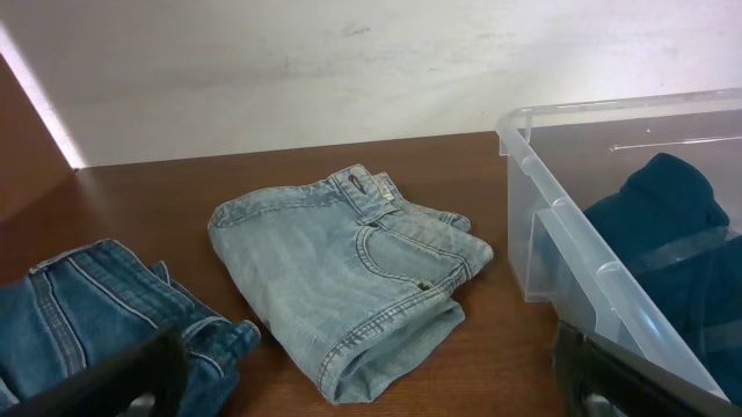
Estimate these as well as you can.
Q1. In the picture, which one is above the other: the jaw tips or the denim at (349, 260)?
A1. The denim at (349, 260) appears above the jaw tips in the picture.

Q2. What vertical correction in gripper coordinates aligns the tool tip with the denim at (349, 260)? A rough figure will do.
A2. It's 11 centimetres down in the gripper's frame.

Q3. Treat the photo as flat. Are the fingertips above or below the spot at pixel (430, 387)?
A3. The fingertips appear above the spot at pixel (430, 387) in the photo.

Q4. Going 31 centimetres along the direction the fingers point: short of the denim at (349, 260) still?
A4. nope

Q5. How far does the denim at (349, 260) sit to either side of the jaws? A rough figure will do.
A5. From here, 2 centimetres to the left.

